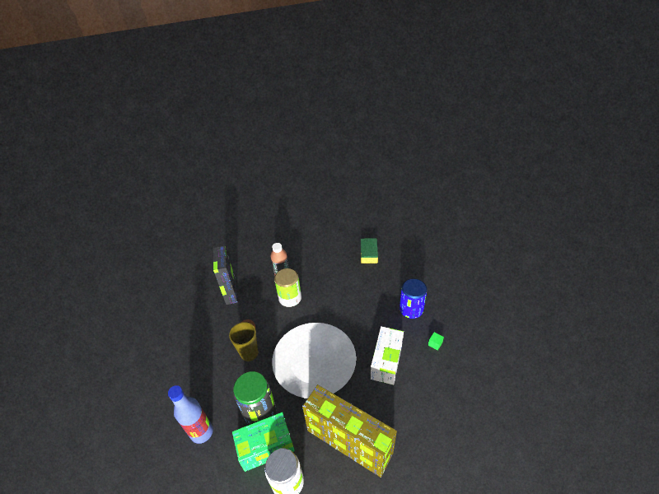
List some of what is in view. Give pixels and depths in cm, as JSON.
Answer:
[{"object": "jar", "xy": [254, 397], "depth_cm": 105.6}, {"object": "can", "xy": [413, 298], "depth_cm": 128.5}, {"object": "box", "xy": [386, 356], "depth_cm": 119.3}]

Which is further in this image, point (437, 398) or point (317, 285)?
point (317, 285)

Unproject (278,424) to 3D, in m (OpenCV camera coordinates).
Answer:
(-0.126, 0.433, 1.082)

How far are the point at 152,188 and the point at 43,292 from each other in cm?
58.6

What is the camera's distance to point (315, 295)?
1442 millimetres

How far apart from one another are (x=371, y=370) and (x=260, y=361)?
32.8 cm

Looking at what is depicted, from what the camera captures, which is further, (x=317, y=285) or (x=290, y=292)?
(x=317, y=285)

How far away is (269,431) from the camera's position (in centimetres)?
107.1

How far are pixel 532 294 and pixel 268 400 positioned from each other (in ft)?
2.890

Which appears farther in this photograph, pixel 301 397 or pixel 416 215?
pixel 416 215

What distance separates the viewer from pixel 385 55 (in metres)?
2.646

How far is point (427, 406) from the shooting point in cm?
117.2

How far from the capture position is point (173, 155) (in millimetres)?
2032

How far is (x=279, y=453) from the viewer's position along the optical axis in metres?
0.988

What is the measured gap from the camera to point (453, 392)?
3.921ft

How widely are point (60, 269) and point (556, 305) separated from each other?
167.2 cm

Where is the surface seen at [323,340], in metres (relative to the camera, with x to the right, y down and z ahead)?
(-0.018, 0.278, 1.319)

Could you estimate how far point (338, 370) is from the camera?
1249 mm
